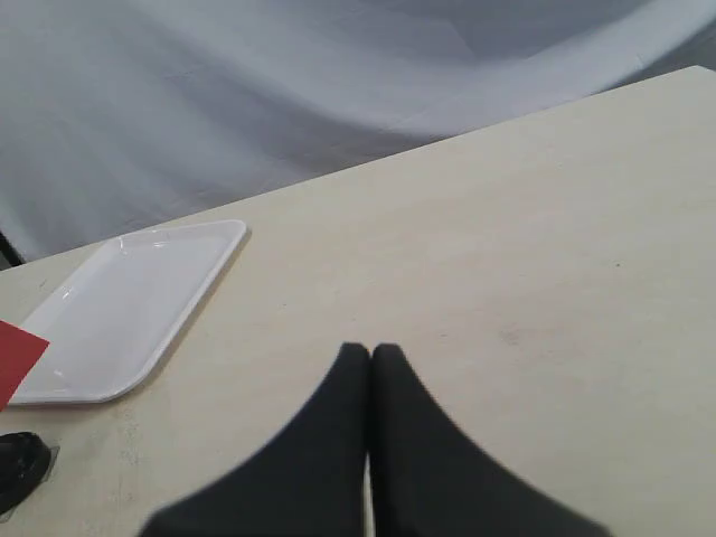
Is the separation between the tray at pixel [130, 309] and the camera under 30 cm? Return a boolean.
false
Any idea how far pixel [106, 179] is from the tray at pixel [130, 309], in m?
0.819 m
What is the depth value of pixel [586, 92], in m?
1.239 m
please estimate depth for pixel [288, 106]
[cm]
117.1 cm
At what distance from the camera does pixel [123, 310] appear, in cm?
55.8 cm
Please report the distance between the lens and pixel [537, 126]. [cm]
65.7 cm
